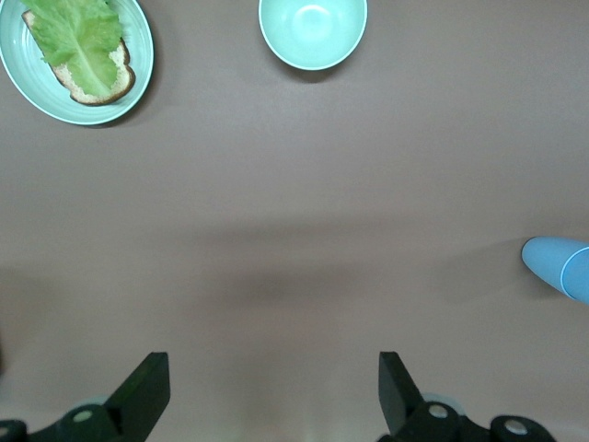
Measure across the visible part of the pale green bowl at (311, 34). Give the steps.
Physical size ≈ 12.6 cm
Edges: (263, 34), (362, 34)
Size in pixels = 362 − 263 = 99 px
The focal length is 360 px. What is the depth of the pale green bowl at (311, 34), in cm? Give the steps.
Depth = focal length × physical size / size in pixels = 360 × 12.6 / 99 = 45.8 cm
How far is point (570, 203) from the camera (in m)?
0.556
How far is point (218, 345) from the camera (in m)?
0.594
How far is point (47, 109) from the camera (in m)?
0.484
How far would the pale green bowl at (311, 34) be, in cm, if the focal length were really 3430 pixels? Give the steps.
Depth = focal length × physical size / size in pixels = 3430 × 12.6 / 99 = 436.5 cm
